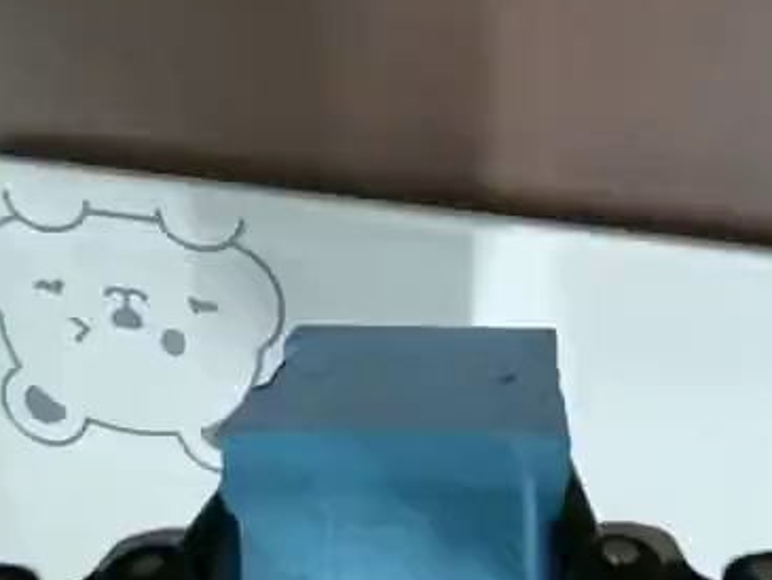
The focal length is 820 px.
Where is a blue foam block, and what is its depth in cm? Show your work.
Pixel: (396, 483)
Edges: (231, 509), (559, 509)
Span in pixels = 559 - 231 = 328 px
Real span ≈ 4.9 cm
Distance = focal length · real span / span in pixels = 820 · 4.9 / 328 = 12.3 cm
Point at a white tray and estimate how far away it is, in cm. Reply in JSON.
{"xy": [747, 384], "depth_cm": 23.5}
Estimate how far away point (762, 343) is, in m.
0.231
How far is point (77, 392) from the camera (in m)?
0.269
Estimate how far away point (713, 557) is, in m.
0.253
